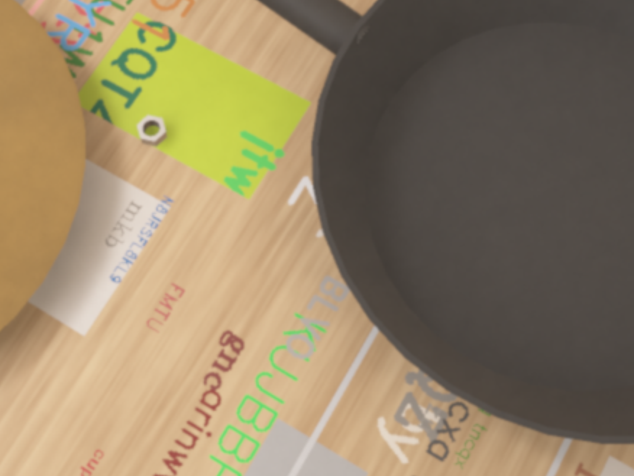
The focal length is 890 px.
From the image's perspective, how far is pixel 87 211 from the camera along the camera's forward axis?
424mm

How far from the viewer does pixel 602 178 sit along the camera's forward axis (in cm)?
43.5

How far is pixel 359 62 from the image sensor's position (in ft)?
1.364

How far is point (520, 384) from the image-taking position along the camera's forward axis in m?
0.398

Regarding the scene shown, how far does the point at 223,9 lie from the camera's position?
18.19 inches

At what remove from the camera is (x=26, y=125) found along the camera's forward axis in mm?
425

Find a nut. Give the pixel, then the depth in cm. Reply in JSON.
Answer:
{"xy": [149, 123], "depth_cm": 43.7}

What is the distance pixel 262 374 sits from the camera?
15.86 inches

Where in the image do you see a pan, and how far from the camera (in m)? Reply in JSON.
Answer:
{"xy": [555, 165], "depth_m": 0.436}
